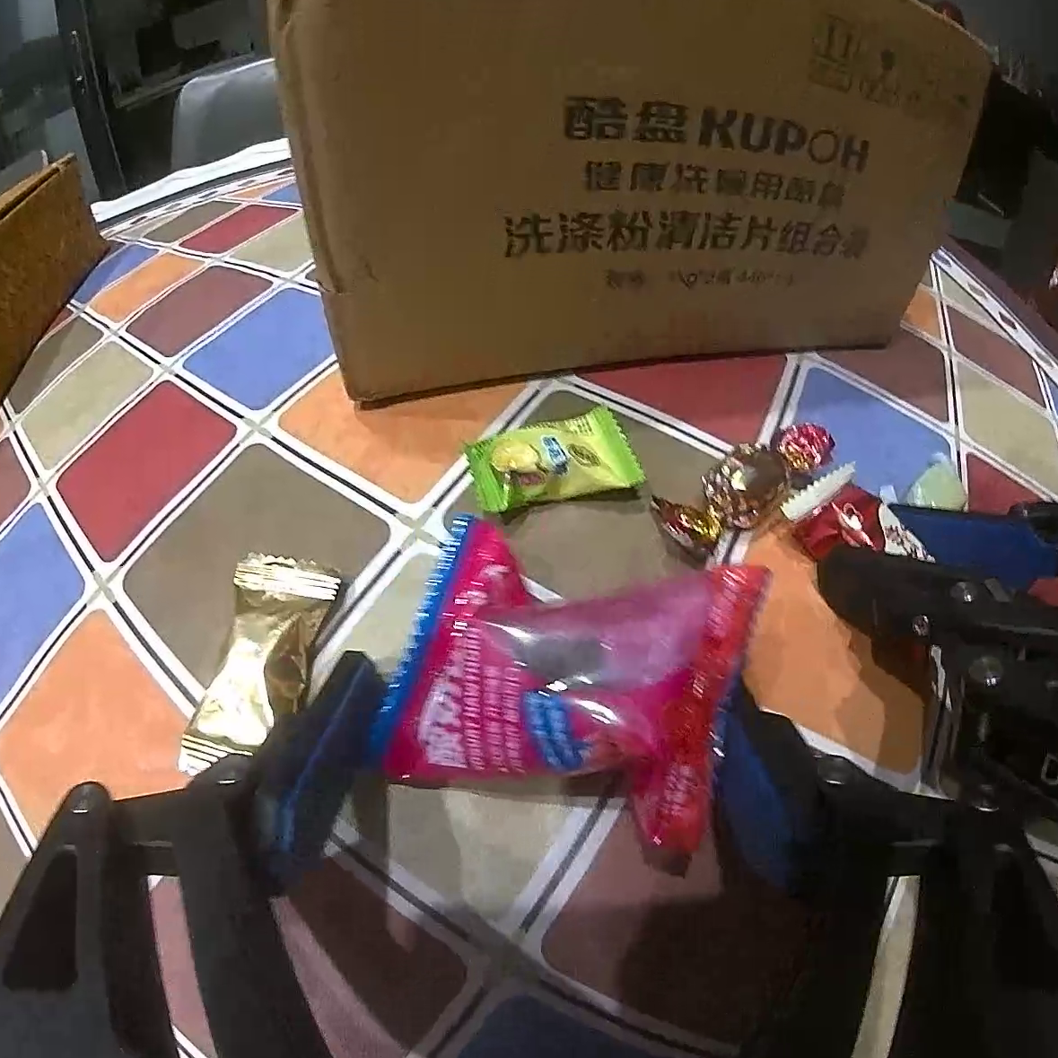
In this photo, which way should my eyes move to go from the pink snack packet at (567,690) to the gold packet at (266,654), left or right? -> left
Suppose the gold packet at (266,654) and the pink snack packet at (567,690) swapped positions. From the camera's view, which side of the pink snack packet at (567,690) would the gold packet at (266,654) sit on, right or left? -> right
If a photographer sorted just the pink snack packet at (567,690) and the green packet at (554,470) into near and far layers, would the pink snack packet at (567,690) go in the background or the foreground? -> the foreground
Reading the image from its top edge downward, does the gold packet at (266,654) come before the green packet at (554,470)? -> no
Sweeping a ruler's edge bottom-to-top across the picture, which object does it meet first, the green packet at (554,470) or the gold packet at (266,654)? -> the gold packet
